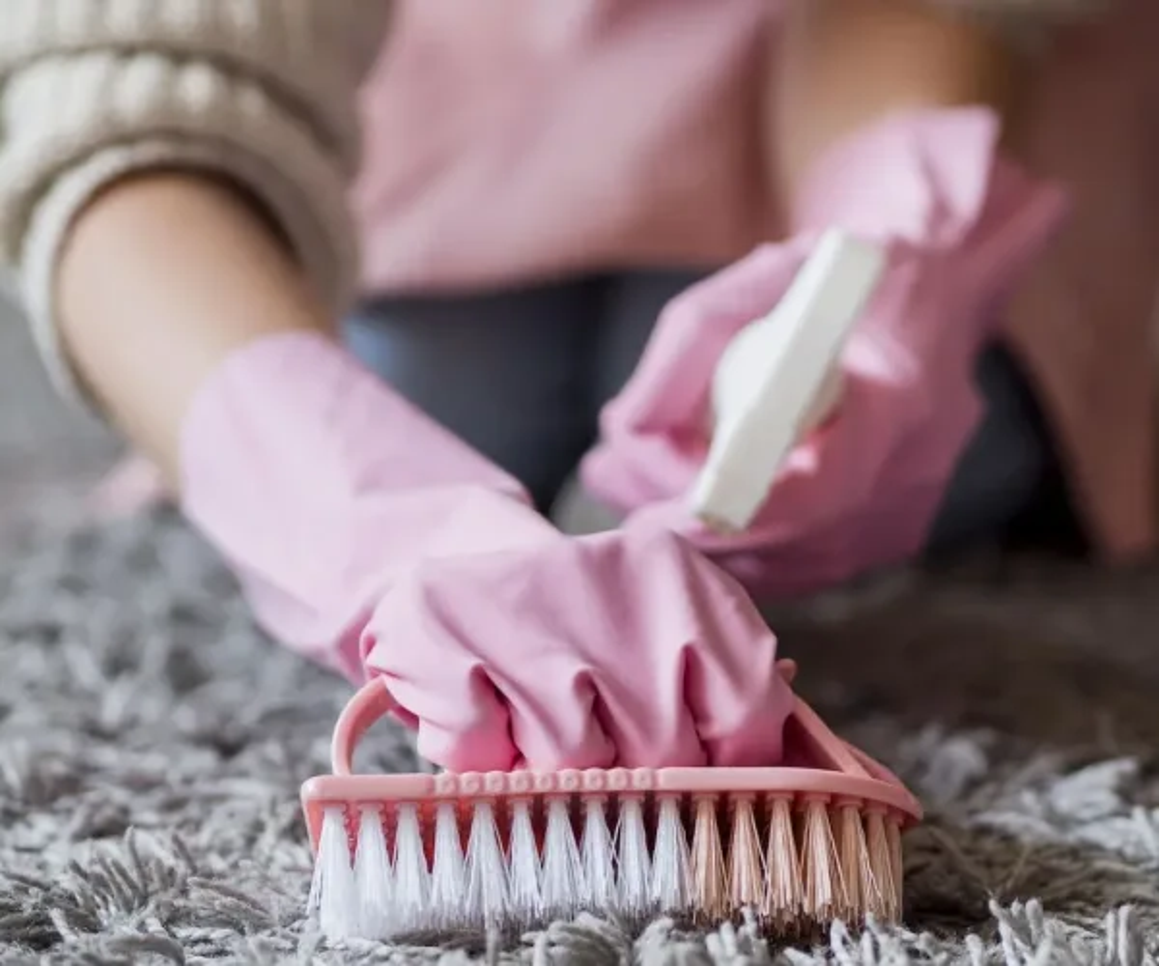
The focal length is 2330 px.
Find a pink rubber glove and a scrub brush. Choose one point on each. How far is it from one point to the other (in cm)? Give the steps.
Pink rubber glove: pixel (466, 578), depth: about 58.2 cm
Scrub brush: pixel (609, 841), depth: about 56.0 cm
Gap in the image plane: about 7.2 cm
Depth gap = 58.2 - 56.0 = 2.2 cm
Total distance = sqrt(gap in the image plane^2 + depth gap^2) = sqrt(7.2^2 + 2.2^2) = 7.5 cm
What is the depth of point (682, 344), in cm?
74.6
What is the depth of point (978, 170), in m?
0.85
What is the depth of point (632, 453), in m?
0.77
